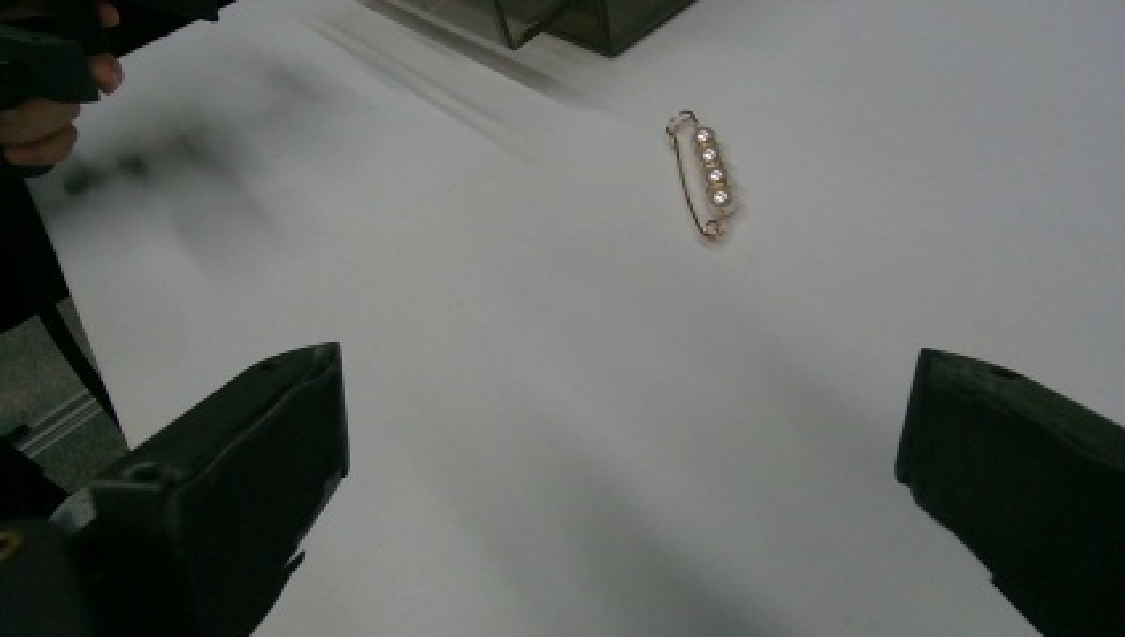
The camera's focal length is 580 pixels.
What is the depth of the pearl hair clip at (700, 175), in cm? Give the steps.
Real size ≈ 2.1 cm
Edge pixels: (679, 182), (725, 168)
Size in pixels = √((725 - 679)² + (182 - 168)²) = 48 px
Depth = focal length × real size / size in pixels = 580 × 2.1 / 48 = 25.4 cm
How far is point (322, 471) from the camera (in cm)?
8.1
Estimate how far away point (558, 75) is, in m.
0.315
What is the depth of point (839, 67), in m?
0.267
